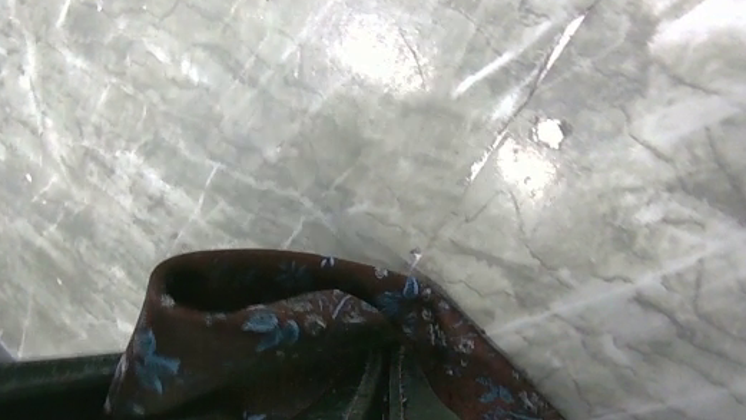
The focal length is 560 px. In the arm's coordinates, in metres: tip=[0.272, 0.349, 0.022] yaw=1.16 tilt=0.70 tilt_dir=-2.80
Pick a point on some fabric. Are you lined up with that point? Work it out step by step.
Fabric: at (262, 326)
Spot straight below the gripper: (402, 347)
Error right in the picture: about -0.001 m
Error up in the picture: about 0.027 m
Picture right, in the arm's axes = (cos(yaw), sin(yaw)) = (cos(1.16), sin(1.16)) = (0.399, 0.917)
Picture up, in the arm's axes = (-sin(yaw), cos(yaw)) = (-0.917, 0.399)
Move = error right * picture right + error up * picture up = -0.001 * (0.399, 0.917) + 0.027 * (-0.917, 0.399) = (-0.025, 0.010) m
Goal = tip + move = (0.272, 0.349) + (-0.025, 0.010) = (0.247, 0.359) m
Length of the move = sqrt((-0.025)^2 + 0.010^2) = 0.027 m
Lined up (within 0.02 m)? 0.027 >= 0.02, so no
